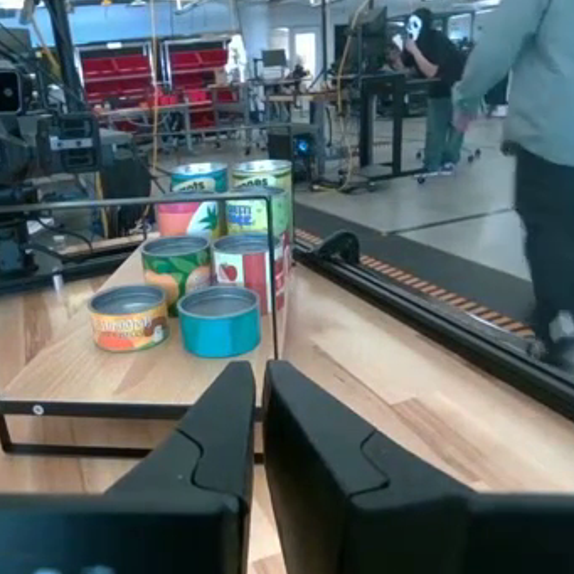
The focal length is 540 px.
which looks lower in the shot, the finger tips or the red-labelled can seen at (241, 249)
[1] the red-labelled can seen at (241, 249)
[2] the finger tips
2
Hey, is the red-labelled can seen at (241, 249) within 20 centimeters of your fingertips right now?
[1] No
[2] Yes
1
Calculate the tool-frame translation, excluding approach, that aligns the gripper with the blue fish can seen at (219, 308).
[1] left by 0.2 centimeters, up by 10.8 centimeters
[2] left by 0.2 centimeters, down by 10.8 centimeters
2
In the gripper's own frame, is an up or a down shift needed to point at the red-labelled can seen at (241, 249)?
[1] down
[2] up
1
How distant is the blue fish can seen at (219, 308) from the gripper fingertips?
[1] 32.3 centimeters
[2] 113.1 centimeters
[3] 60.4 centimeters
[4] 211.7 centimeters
1
